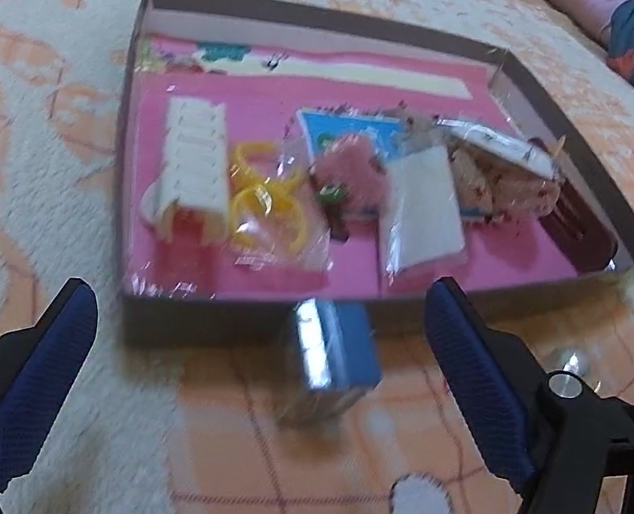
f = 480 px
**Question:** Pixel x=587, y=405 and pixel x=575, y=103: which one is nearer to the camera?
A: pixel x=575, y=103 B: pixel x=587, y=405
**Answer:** B

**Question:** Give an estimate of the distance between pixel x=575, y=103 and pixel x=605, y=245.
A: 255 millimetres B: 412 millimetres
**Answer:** A

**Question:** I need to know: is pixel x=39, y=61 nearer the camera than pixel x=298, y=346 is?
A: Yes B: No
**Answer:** B

